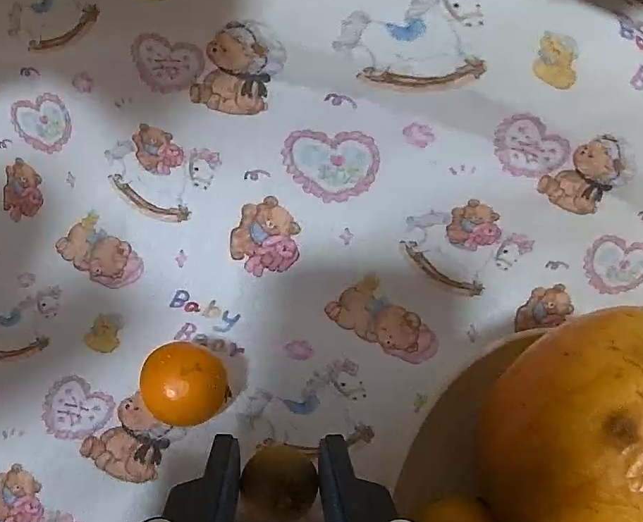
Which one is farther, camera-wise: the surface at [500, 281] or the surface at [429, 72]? The surface at [500, 281].
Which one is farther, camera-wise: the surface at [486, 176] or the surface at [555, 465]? The surface at [486, 176].
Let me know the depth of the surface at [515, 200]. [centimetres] Approximately 15.5 centimeters.
